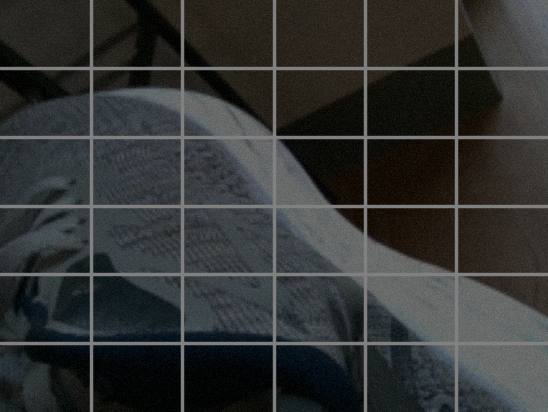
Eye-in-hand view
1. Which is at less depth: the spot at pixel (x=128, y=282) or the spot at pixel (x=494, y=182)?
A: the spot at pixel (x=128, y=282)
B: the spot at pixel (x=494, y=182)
A: the spot at pixel (x=128, y=282)
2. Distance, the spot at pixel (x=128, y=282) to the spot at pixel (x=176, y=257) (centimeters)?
1.0 centimeters.
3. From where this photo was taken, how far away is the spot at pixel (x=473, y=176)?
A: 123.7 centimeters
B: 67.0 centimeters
B: 67.0 centimeters
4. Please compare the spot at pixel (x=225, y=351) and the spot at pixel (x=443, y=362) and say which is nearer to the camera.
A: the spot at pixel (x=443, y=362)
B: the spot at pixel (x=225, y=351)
B: the spot at pixel (x=225, y=351)
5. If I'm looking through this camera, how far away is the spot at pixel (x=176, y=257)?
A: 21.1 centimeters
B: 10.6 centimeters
B: 10.6 centimeters
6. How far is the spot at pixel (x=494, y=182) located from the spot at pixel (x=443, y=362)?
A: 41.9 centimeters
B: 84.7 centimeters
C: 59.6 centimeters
C: 59.6 centimeters
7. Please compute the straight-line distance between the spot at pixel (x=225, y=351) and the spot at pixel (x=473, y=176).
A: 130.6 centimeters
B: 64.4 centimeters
B: 64.4 centimeters
